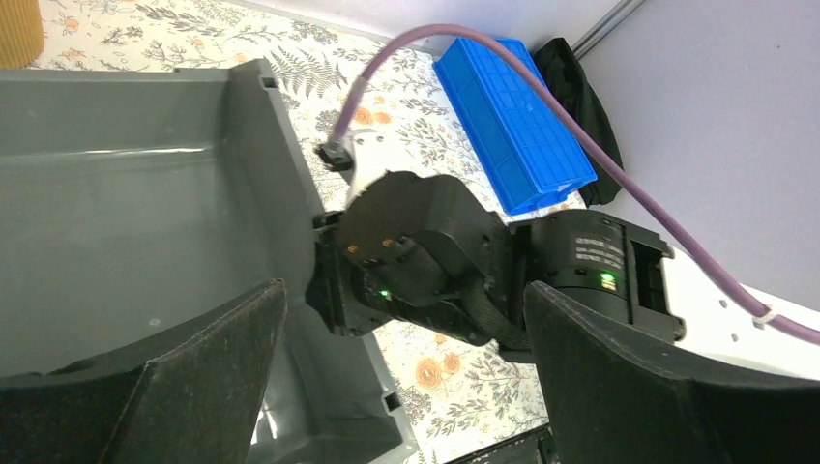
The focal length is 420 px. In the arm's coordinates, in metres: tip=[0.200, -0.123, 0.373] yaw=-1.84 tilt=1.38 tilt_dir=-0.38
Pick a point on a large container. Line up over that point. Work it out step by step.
Large container: at (161, 205)
Going straight down, the gripper lands at: (245, 393)
Gap right in the picture ≈ -0.123 m
Gap up in the picture ≈ 0.188 m
Picture right, in the arm's axes = (cos(yaw), sin(yaw)) = (cos(-1.84), sin(-1.84)) = (-0.266, -0.964)
Picture up, in the arm's axes = (-sin(yaw), cos(yaw)) = (0.964, -0.266)
Move = gap right × picture right + gap up × picture up = -0.123 × (-0.266, -0.964) + 0.188 × (0.964, -0.266) = (0.214, 0.069) m
Goal = tip + move = (0.200, -0.123) + (0.214, 0.069) = (0.414, -0.054) m
Distance to move = √(0.214² + 0.069²) = 0.225 m
Lined up before the move (within 0.02 m)? 0.225 ≥ 0.02, so no
